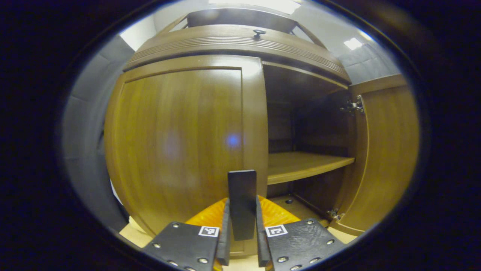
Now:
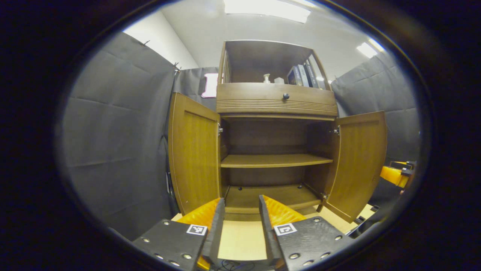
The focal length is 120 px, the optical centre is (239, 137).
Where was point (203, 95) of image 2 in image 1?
hidden
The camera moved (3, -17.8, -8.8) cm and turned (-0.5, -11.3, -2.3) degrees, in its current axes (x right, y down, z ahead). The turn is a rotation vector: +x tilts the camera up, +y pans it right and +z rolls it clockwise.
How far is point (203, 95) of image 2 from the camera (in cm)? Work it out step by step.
In image 1: hidden, so can't triangulate
Estimated depth ≈ 44.9 cm
